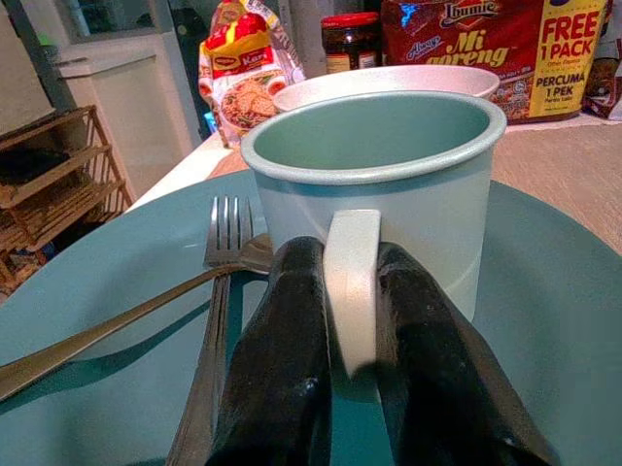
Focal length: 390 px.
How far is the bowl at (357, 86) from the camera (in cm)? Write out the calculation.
Real size ≈ 15.9 cm
Edges: (278, 92), (498, 78)
Apparent size = √((498 - 278)² + (92 - 78)²) = 220 px
Distance from the camera = focal length · real size / apparent size = 390 · 15.9 / 220 = 28.2 cm
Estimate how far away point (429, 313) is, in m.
0.067
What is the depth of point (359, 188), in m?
0.099
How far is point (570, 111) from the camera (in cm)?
34.5
